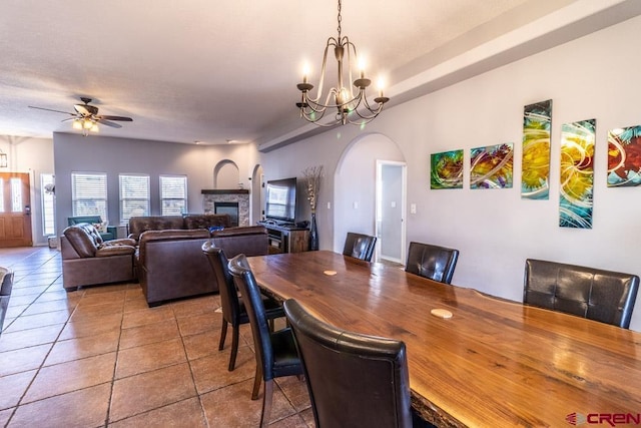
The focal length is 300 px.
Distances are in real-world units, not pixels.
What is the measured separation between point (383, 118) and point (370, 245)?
1958 millimetres

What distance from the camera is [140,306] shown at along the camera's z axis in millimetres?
3742

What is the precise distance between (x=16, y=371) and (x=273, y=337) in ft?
7.00

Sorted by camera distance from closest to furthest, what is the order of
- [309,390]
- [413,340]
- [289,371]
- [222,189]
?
[309,390] < [413,340] < [289,371] < [222,189]

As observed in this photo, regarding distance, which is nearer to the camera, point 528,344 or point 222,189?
point 528,344

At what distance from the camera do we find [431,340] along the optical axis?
1214 millimetres

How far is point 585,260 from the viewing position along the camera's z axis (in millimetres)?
2342

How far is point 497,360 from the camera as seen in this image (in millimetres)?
1055

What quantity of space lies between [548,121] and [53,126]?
877cm

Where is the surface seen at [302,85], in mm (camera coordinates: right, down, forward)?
(-111, -814, 1937)

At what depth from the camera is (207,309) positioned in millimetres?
3639

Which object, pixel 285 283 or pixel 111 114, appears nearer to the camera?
pixel 285 283

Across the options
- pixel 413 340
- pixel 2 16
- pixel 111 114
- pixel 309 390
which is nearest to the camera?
pixel 309 390

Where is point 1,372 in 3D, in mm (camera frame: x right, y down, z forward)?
(-2428, 1204, 2320)

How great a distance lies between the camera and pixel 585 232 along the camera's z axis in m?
2.32

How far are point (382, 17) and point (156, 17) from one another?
6.18 ft

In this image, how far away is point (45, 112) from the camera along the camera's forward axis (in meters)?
5.47

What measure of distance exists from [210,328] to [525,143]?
343 centimetres

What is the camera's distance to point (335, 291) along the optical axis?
6.14ft

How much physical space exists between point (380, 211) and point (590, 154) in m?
4.33

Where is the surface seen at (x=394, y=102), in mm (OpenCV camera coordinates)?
(912, -1378, 3777)

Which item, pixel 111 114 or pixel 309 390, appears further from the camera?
pixel 111 114

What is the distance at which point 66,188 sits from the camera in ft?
24.4
